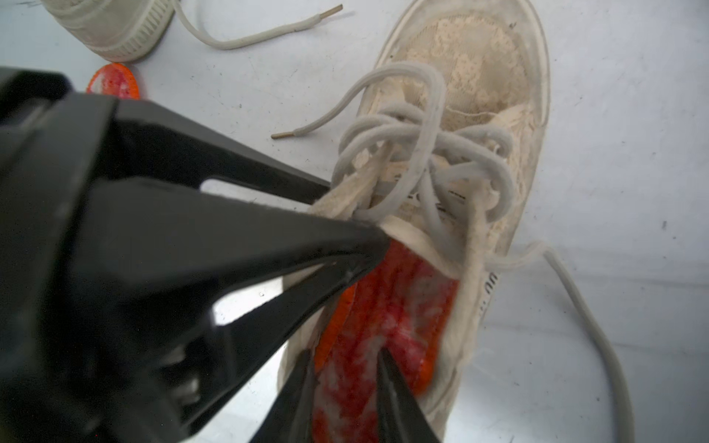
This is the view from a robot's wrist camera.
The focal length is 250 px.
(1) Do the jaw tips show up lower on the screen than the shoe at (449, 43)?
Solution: yes
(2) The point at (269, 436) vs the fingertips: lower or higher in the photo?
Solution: lower
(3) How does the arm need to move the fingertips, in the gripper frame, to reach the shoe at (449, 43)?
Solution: 5.3 centimeters to the right; 10.7 centimeters up; 9.1 centimeters forward
